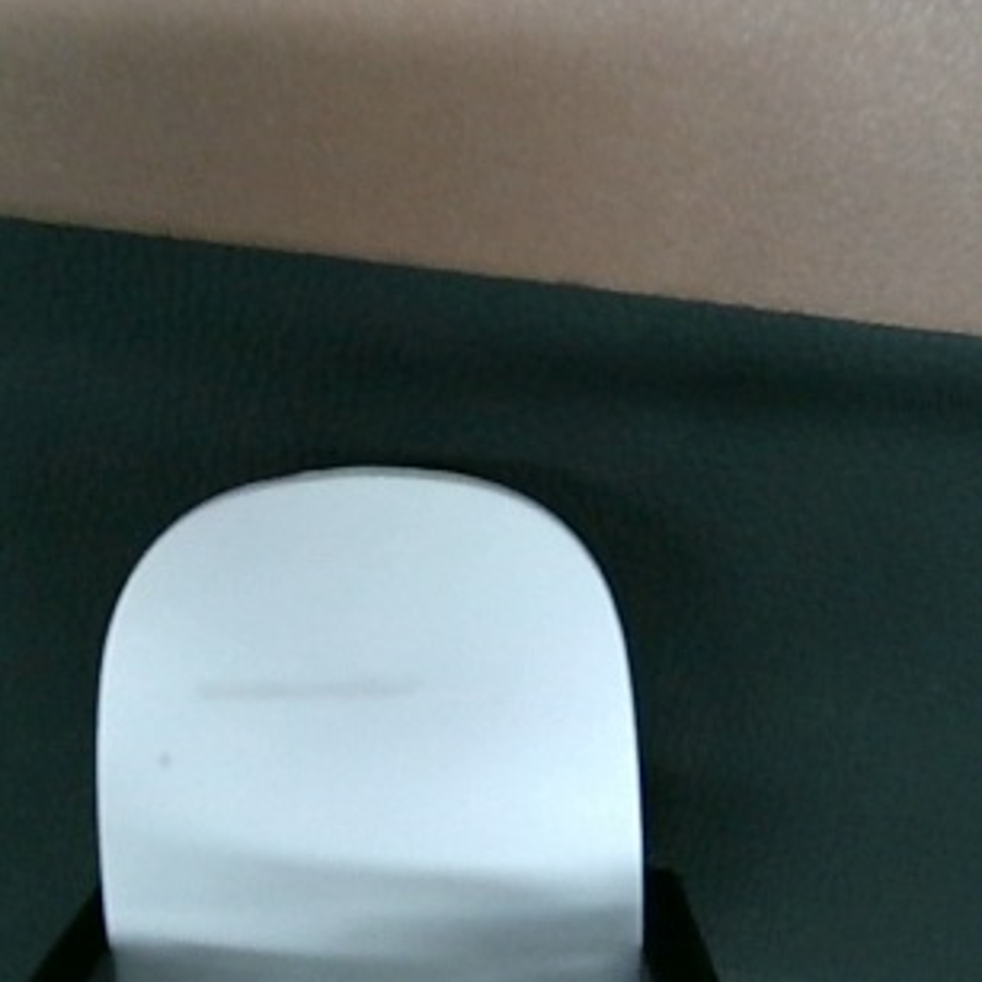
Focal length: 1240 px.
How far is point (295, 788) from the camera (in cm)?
13.8
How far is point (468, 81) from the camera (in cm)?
12.9
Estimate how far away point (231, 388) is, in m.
0.141
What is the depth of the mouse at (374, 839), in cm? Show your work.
Real span ≈ 6.1 cm
Endpoints: (100, 839), (641, 839)
Span in pixels = 641 - 100 = 541 px
Distance from the camera = focal length · real span / span in pixels = 1240 · 6.1 / 541 = 14.0 cm
